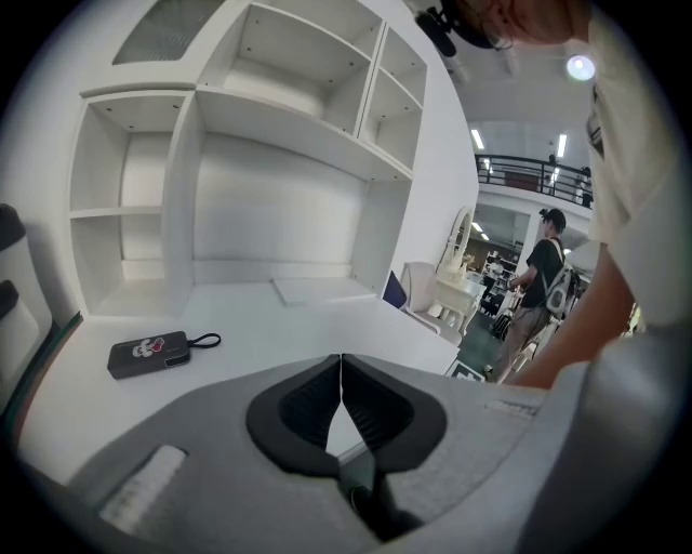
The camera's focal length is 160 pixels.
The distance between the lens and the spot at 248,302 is 45 centimetres.
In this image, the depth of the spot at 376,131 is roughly 64 centimetres.
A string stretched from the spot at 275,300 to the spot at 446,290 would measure 149 centimetres.
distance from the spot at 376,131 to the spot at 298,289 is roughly 82 centimetres
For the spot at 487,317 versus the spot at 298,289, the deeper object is the spot at 487,317.
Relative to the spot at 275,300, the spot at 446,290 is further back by 89 centimetres.
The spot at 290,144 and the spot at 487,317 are 511 centimetres apart.
